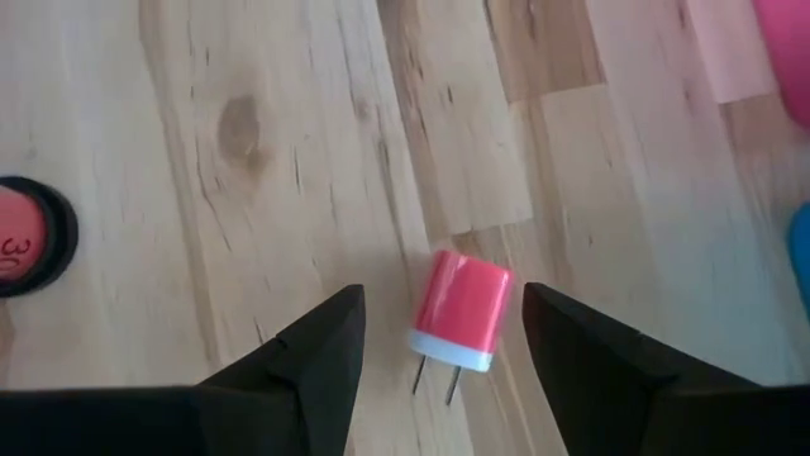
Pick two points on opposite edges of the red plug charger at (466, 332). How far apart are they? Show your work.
Actual size ~ 2.9 cm
Opposite edges: (417, 317), (495, 341)
Apparent size = sqrt((495 - 417)**2 + (341 - 317)**2) = 82 px
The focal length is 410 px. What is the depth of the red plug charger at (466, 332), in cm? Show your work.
Depth = focal length * actual size / apparent size = 410 * 2.9 / 82 = 14.5 cm
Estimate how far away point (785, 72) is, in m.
0.171
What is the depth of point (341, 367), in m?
0.079
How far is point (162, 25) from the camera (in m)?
0.172
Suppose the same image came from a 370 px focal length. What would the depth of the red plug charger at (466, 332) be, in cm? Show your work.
Depth = focal length * actual size / apparent size = 370 * 2.9 / 82 = 13.1 cm
